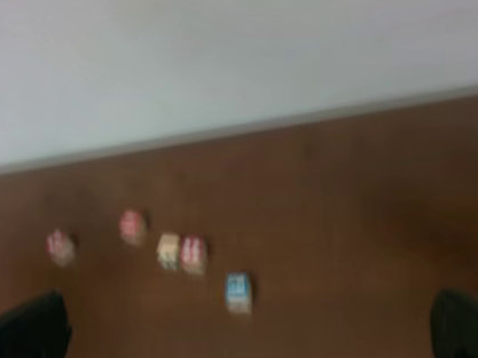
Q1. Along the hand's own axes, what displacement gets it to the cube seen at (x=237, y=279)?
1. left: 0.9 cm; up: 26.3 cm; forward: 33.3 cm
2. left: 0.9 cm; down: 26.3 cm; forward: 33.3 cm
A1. 2

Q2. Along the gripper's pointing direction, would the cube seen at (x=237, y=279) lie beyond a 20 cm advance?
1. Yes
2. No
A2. 1

